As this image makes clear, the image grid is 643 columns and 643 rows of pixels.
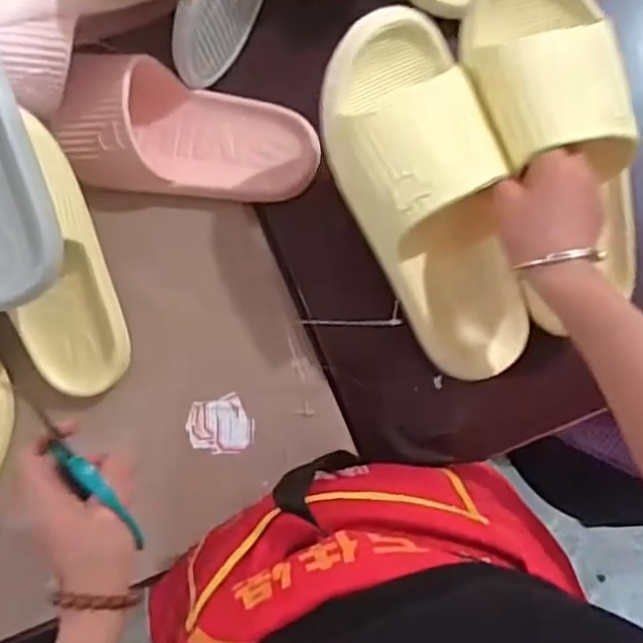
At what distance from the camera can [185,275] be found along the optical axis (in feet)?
1.81

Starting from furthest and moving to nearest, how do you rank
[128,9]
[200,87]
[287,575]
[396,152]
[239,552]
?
[200,87], [128,9], [396,152], [239,552], [287,575]

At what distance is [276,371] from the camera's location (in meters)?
0.55

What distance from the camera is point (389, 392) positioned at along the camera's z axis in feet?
1.83

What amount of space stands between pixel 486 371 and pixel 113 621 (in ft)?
1.03

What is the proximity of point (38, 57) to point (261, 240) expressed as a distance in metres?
0.22

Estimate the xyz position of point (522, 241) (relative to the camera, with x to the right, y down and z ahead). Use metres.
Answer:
(0.130, -0.054, 0.442)

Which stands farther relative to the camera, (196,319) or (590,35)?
(196,319)

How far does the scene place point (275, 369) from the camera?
1.809 ft

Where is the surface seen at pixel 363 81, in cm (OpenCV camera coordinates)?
(2.6, -16.3, 44.0)

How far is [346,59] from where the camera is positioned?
1.445ft

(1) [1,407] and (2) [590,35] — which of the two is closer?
(2) [590,35]

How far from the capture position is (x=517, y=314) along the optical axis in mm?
512

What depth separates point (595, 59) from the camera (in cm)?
45.4

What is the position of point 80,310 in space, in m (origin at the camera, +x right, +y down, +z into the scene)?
(-0.193, -0.010, 0.507)

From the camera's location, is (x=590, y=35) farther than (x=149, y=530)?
No

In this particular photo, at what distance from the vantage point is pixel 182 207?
54.6 cm

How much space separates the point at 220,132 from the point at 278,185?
0.229ft

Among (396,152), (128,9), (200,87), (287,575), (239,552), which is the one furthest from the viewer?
(200,87)

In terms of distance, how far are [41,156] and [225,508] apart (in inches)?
12.43

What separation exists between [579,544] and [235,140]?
1.08 meters

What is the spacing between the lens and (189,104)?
0.56 meters
